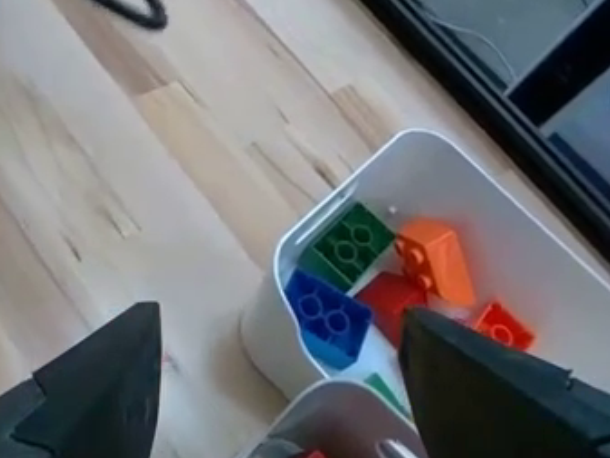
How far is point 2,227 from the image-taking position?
0.287 m

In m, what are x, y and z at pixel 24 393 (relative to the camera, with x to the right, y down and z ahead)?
(-0.034, 0.020, 0.067)

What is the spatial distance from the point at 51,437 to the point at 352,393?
0.188 meters

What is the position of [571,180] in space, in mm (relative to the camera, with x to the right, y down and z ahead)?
(189, -35, 449)

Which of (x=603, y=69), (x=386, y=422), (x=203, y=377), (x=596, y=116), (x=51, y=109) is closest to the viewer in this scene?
(x=386, y=422)

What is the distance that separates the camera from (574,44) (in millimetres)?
1452

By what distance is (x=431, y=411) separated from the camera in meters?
0.096

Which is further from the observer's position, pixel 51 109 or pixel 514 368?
pixel 51 109

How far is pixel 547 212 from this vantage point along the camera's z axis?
44.9 cm

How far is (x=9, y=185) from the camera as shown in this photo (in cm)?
29.9

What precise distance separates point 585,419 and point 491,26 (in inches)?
86.39

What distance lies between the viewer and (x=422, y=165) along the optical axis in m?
0.326

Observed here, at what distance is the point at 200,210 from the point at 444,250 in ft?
0.449

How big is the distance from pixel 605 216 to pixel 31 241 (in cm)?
38.4

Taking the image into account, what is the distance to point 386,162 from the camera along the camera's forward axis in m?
0.316

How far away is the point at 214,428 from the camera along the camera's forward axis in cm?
28.4

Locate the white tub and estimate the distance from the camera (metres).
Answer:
(585, 315), 0.328 metres
